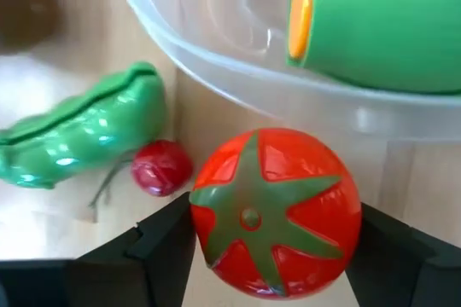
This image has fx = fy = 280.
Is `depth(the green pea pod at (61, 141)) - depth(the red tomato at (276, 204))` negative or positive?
Positive.

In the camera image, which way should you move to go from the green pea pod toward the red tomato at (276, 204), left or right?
Right.

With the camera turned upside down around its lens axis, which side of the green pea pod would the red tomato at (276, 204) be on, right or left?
Left.

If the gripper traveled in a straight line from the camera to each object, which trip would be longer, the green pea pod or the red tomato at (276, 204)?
The green pea pod.

